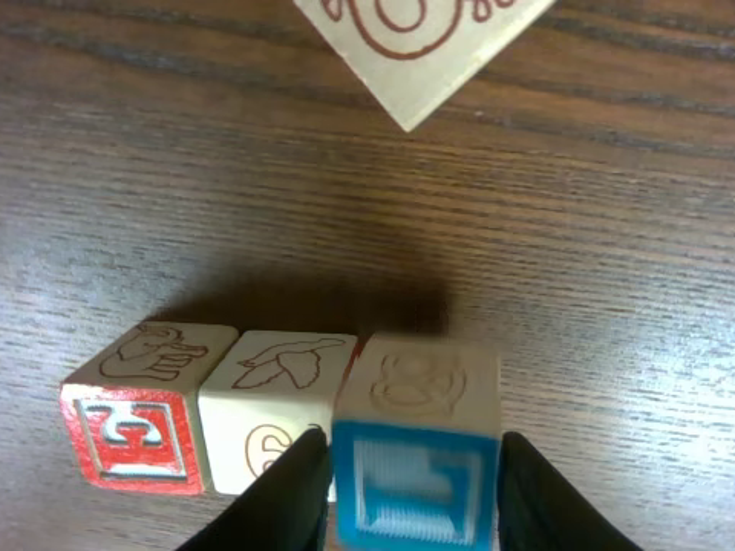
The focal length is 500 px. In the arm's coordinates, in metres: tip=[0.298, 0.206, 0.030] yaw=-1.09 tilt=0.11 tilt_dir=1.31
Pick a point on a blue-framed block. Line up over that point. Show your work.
Blue-framed block: pixel (412, 473)
Where the gripper would land: (409, 456)
Error right in the picture ≈ 0.001 m
Error up in the picture ≈ 0.000 m
Picture right, in the arm's axes = (cos(yaw), sin(yaw)) = (cos(-1.09), sin(-1.09)) = (0.462, -0.887)
Picture up, in the arm's axes = (-sin(yaw), cos(yaw)) = (0.887, 0.462)
Move = error right · picture right + error up · picture up = 0.001 · (0.462, -0.887) + 0.000 · (0.887, 0.462) = (0.000, -0.001) m
Goal = tip + move = (0.298, 0.206) + (0.000, -0.001) = (0.298, 0.205) m
Distance to move = √(0.000² + (-0.001)²) = 0.001 m
Lined up to begin with (within 0.02 m)? 0.001 < 0.02, so yes
